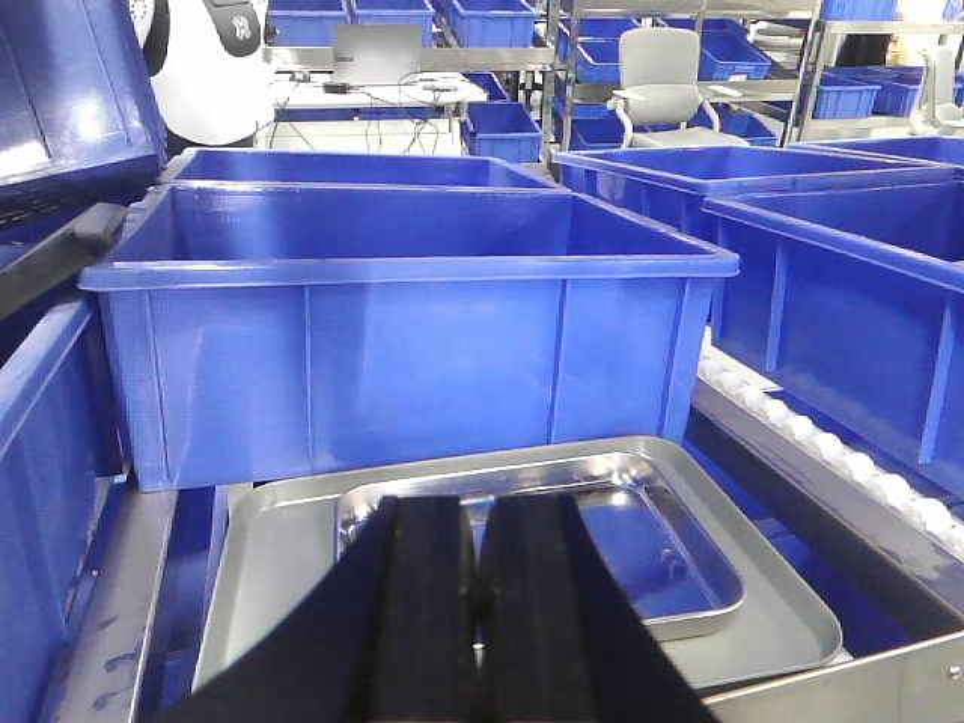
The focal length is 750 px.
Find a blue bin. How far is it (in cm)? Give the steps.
Location: (408, 347)
Edges: (106, 328), (737, 269)
Apparent size = sqrt((737 - 106)**2 + (328 - 269)**2) = 634 px
Actual size ~ 45.9 cm
Depth = focal length * actual size / apparent size = 750 * 45.9 / 634 = 54.3 cm
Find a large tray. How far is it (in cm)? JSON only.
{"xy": [784, 618], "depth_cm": 43.3}
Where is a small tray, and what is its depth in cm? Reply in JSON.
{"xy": [633, 544], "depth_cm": 51.5}
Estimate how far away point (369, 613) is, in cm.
8.5
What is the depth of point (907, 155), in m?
1.25
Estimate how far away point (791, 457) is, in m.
0.58
